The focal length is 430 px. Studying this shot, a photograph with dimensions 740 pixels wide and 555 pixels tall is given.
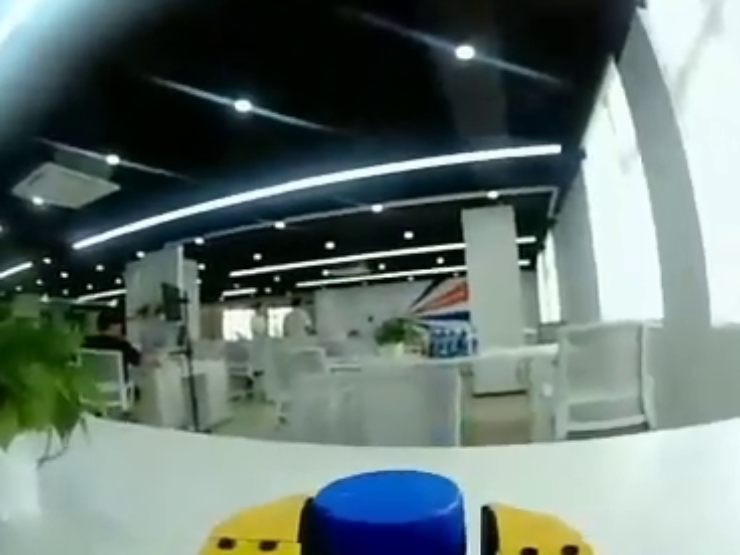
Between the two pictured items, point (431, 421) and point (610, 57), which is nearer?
point (431, 421)

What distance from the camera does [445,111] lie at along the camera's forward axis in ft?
11.479

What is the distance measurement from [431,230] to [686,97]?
3.626 m

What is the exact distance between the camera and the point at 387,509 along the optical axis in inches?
3.41

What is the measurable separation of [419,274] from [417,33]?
2936mm

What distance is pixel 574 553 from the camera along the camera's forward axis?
0.068m

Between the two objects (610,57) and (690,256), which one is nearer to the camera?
(690,256)

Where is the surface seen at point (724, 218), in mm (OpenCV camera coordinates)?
(1550, -288, 1382)

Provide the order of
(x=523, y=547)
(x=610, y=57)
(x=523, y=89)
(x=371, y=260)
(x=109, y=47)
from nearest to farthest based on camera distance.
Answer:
(x=523, y=547) → (x=109, y=47) → (x=610, y=57) → (x=523, y=89) → (x=371, y=260)

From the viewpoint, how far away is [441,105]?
341.3 cm

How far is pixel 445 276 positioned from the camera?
494.4 cm

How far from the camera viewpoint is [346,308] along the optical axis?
5006 millimetres

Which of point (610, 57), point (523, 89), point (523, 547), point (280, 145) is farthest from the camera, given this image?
point (280, 145)

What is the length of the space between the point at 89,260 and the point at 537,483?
6.464 m

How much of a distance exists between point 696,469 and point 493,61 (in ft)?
10.259

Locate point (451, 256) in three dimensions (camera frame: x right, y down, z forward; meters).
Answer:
(0.963, -0.254, 4.992)

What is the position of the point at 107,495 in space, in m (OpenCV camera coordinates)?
(-0.440, 0.347, 0.534)

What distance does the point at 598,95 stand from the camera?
10.409 ft

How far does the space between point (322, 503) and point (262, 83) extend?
3341mm

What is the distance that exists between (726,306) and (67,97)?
4393 millimetres

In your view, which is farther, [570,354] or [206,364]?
[206,364]

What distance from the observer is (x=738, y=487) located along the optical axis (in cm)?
33.7

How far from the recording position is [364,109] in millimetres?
3427
